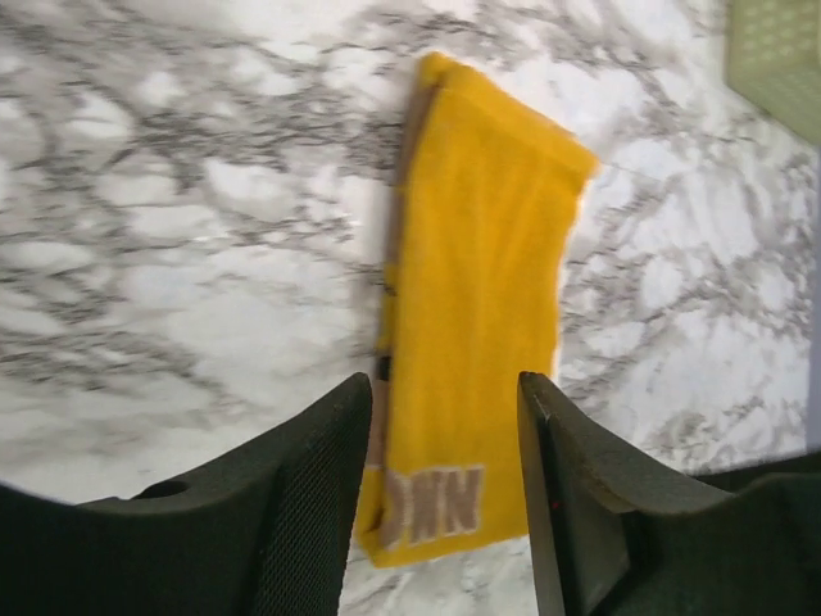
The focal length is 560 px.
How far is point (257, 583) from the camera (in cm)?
6.8
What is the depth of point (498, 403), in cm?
31.9
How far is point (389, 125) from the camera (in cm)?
27.4
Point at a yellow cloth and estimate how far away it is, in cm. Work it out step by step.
Pixel: (498, 170)
Edges: (423, 558), (509, 96)
Size in the image = √((509 - 423)² + (558 - 96)²) = 470 px
Actual size ≈ 24.0 cm
Depth = focal length × actual size / size in the image = 560 × 24.0 / 470 = 28.6 cm
